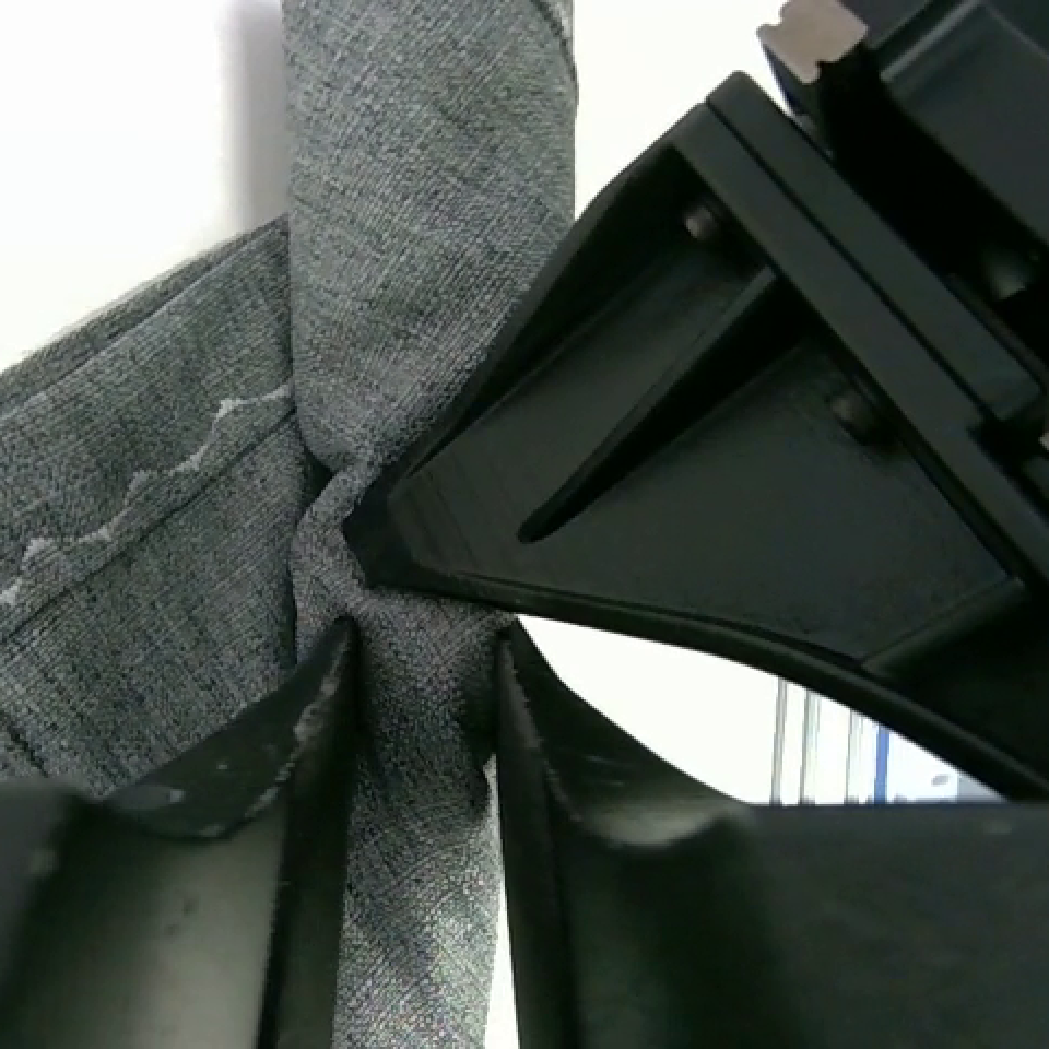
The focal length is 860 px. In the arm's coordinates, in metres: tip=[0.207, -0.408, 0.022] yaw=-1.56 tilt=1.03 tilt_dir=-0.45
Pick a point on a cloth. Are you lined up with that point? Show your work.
Cloth: at (55, 584)
Going straight down, the gripper lands at: (419, 635)
Gap right in the image ≈ -0.058 m
Gap up in the image ≈ 0.012 m
Image right, in the arm's axes = (cos(yaw), sin(yaw)) = (cos(-1.56), sin(-1.56)) = (0.011, -1.000)
Image up, in the arm's axes = (-sin(yaw), cos(yaw)) = (1.000, 0.011)
Move = gap right × image right + gap up × image up = -0.058 × (0.011, -1.000) + 0.012 × (1.000, 0.011) = (0.011, 0.058) m
Target = tip + move = (0.207, -0.408) + (0.011, 0.058) = (0.218, -0.350) m
Distance to move = √(0.011² + 0.058²) = 0.059 m
Lined up (within 0.02 m)? 0.059 ≥ 0.02, so no
